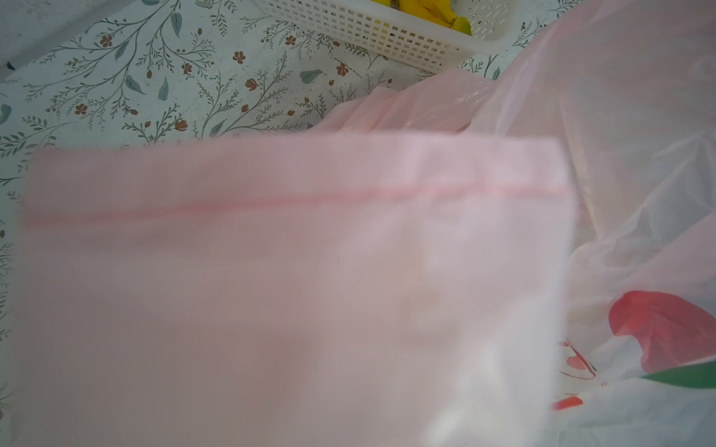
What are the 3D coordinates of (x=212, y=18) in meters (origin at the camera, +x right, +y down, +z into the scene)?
(-0.197, -0.259, 0.356)

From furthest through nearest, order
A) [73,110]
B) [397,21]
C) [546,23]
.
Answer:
[546,23], [73,110], [397,21]

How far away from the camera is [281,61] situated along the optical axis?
0.361m

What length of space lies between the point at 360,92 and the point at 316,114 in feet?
0.217

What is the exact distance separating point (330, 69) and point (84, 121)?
12.72 inches

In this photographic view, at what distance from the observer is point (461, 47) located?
0.284 metres

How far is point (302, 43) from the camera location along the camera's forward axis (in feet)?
1.199

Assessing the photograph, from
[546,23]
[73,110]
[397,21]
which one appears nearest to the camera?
[397,21]

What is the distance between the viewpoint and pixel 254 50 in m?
0.358

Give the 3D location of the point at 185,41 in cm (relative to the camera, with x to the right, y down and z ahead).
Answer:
(-23.0, -22.8, 35.0)

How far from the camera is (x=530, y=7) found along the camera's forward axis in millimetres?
404

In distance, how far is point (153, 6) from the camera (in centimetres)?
34.9

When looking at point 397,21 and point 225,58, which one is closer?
point 397,21

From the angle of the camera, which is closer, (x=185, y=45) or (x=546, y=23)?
(x=185, y=45)

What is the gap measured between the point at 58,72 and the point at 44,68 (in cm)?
1.9

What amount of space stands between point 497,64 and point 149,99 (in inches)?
18.66

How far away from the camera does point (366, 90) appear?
370mm

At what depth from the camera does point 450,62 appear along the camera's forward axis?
0.330m

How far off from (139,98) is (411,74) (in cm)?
36.2

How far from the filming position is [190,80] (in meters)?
0.346

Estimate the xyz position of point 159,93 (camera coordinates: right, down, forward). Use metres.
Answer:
(-0.259, -0.159, 0.341)

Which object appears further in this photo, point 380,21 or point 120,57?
point 120,57

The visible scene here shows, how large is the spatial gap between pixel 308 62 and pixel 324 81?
3.4 centimetres
